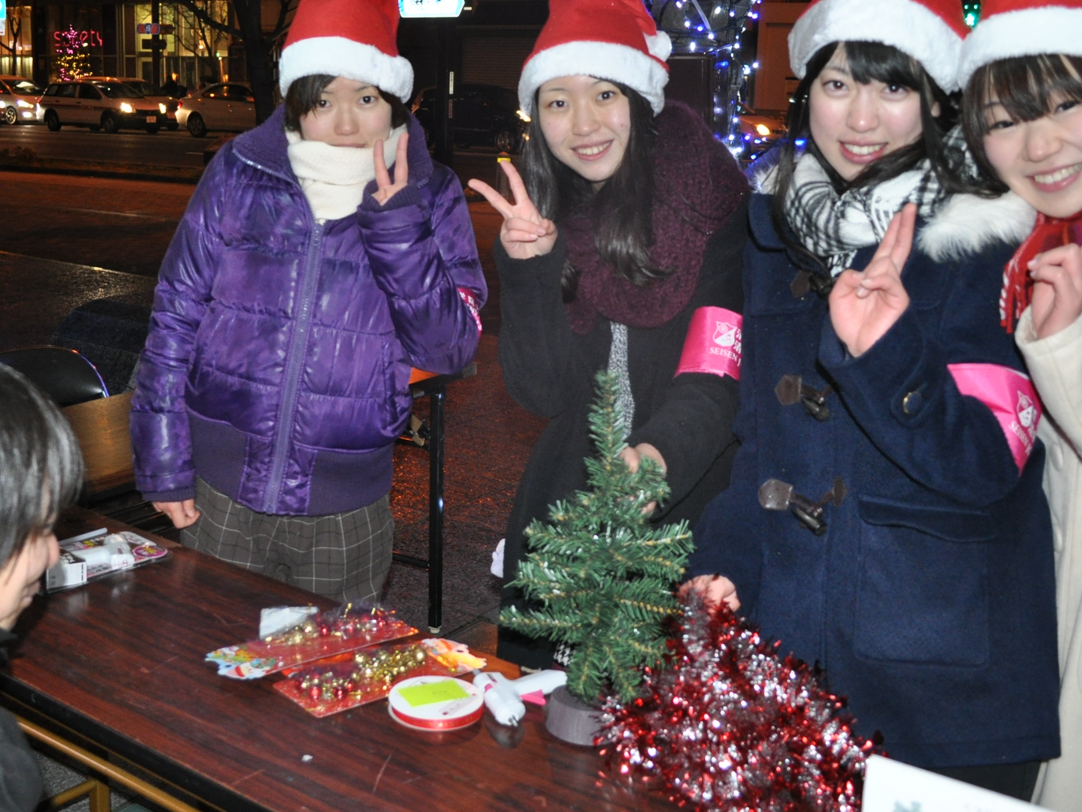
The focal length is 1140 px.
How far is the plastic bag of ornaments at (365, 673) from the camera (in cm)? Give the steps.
Edges: (286, 695), (467, 647)
True size ~ 34.1 cm
Apparent size = sqrt((467 - 286)**2 + (695 - 647)**2) = 187 px
Distance = focal length * true size / apparent size = 1140 * 34.1 / 187 = 207.9 cm
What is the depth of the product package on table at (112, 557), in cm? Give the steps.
Edges: (45, 588), (166, 549)
True size ~ 28.4 cm
Apparent size = sqrt((166 - 45)**2 + (588 - 549)**2) = 127 px
Distance = focal length * true size / apparent size = 1140 * 28.4 / 127 = 254.9 cm
